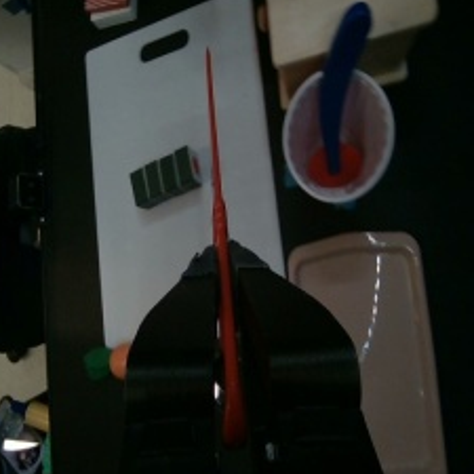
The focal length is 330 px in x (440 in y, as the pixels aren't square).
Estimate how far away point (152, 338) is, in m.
0.078
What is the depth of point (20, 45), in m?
1.168
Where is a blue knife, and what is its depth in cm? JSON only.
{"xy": [348, 55], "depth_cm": 29.6}
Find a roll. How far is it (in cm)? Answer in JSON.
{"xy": [165, 178], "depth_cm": 44.5}
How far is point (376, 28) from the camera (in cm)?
31.8
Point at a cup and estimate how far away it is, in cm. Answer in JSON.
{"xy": [363, 127], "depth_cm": 35.4}
